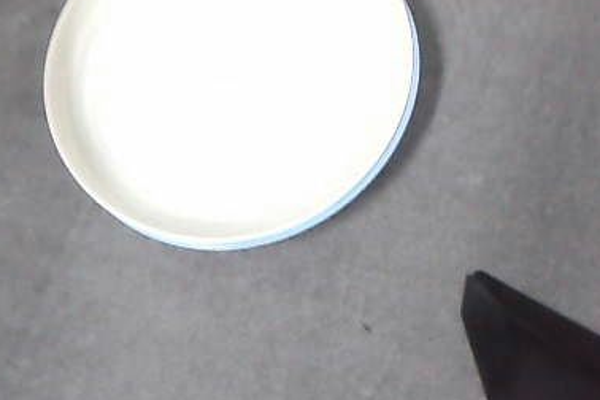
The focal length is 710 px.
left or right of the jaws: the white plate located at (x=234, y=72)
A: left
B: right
B
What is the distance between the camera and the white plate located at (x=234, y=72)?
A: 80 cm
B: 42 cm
B
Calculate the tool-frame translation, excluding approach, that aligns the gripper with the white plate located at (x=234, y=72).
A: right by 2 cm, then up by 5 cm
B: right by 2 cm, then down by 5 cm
B
